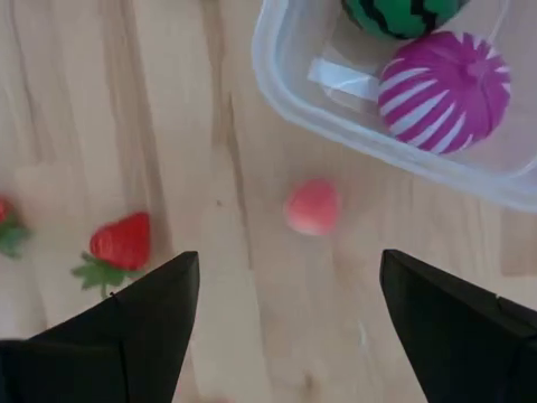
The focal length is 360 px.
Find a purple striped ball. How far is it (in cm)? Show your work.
Position in the image: (445, 84)
Opposite edges: (381, 86), (509, 99)
Size in the image = √((509 − 381)² + (99 − 86)²) = 129 px
True size ≈ 5.3 cm
Distance from the camera = focal length × true size ÷ size in the image = 360 × 5.3 ÷ 129 = 14.8 cm
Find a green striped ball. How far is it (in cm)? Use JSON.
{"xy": [393, 18], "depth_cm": 14.6}
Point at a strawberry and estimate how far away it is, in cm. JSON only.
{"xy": [120, 244], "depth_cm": 19.6}
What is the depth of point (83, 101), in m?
0.21
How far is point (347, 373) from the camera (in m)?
0.22
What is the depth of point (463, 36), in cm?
15.0
